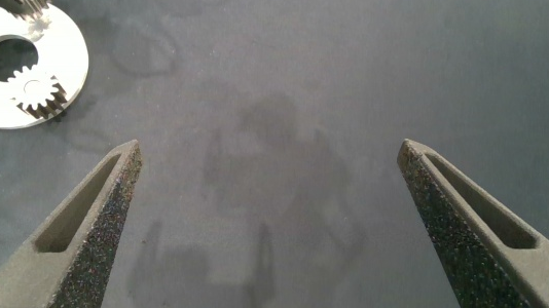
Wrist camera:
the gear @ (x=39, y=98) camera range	30 centimetres
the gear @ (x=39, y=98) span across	4 centimetres
